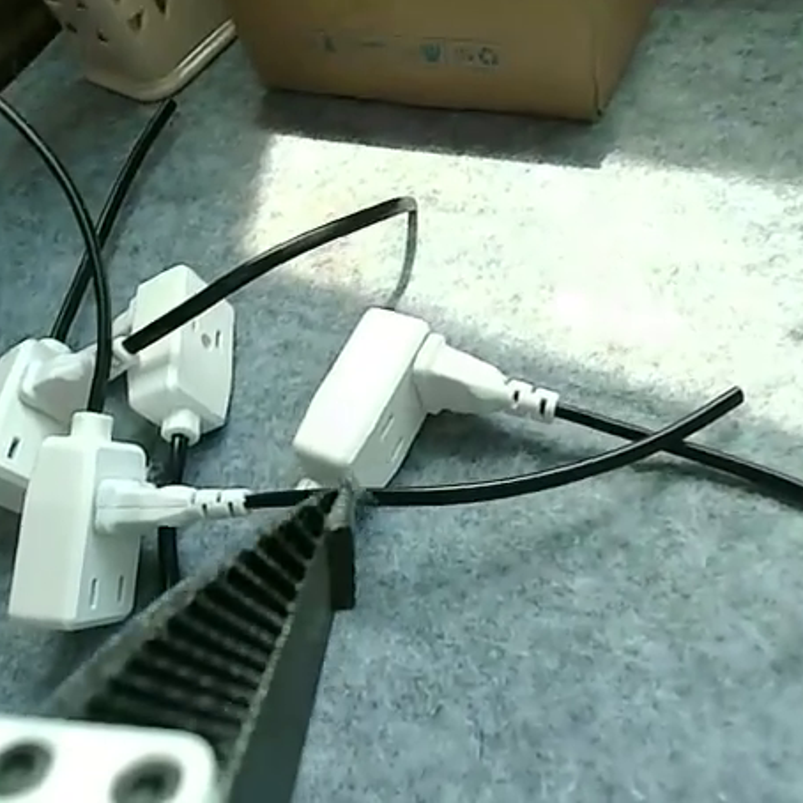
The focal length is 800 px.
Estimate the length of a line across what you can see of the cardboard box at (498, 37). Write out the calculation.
True size ≈ 15.5 cm
Edge pixels: (239, 37), (641, 37)
Size in the image = 641 - 239 = 402 px
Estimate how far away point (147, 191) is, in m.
0.328
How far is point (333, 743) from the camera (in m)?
0.191
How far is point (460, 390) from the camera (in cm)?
21.3
